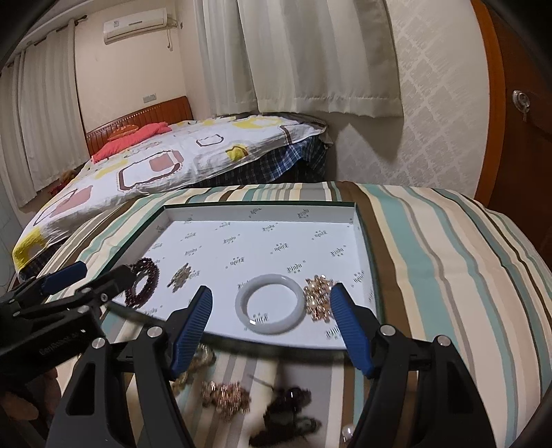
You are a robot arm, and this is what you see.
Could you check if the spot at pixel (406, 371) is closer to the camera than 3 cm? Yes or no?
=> no
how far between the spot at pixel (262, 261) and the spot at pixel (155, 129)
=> Straight line: 217.1 cm.
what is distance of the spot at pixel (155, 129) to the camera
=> Around 172.2 cm.
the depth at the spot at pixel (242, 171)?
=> Estimated at 78.4 cm.
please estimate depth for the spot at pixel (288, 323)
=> Somewhere near 18.5 cm.
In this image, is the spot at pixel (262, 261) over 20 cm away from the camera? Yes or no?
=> yes
